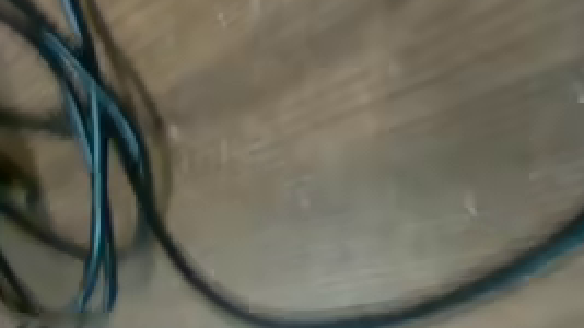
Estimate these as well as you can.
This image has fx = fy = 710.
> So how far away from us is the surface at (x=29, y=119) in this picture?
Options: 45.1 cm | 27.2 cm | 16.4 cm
27.2 cm
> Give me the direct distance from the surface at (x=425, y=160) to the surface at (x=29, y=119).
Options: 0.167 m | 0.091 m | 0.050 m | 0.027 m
0.167 m
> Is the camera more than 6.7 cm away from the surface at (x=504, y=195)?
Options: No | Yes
Yes
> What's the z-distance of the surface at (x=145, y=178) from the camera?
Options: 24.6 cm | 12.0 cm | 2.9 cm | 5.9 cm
24.6 cm
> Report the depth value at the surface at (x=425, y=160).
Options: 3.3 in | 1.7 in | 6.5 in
6.5 in
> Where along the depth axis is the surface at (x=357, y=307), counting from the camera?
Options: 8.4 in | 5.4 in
8.4 in
